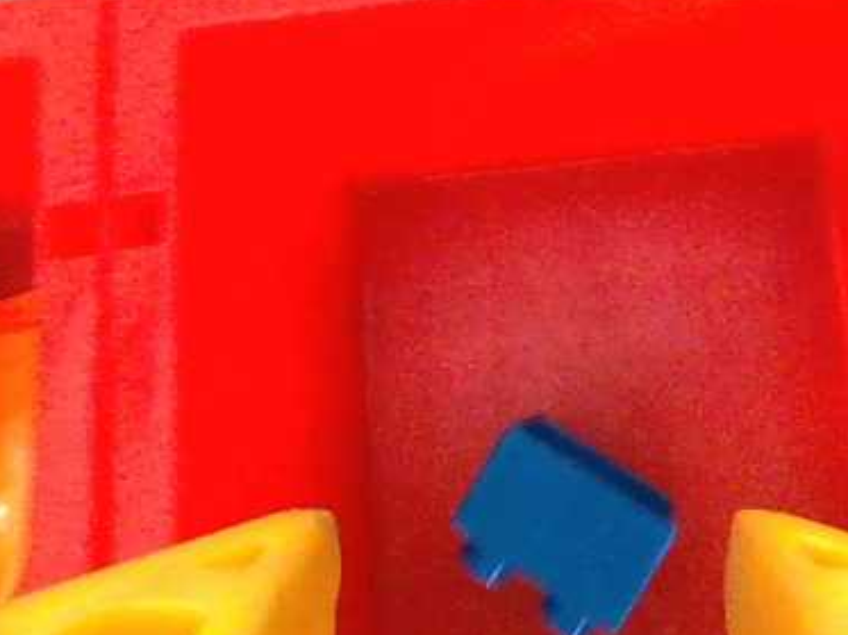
the small blue plastic brick est. width:
0.032 metres
more distant of the red tray seen at (728, 192) / the small blue plastic brick:
The red tray
